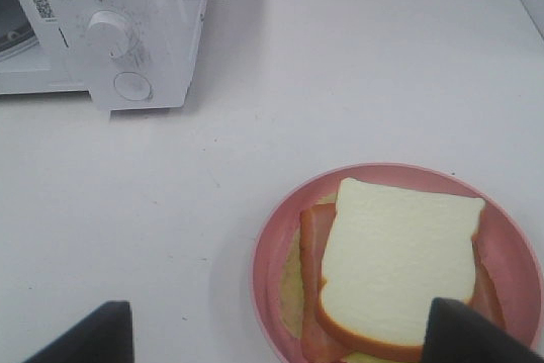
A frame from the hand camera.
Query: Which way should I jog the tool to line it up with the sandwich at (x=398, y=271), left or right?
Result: Right
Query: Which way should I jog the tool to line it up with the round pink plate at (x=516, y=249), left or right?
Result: Right
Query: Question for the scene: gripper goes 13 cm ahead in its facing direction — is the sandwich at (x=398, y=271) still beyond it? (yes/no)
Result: Yes
